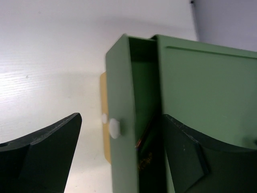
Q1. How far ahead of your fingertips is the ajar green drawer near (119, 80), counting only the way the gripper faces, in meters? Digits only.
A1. 0.036

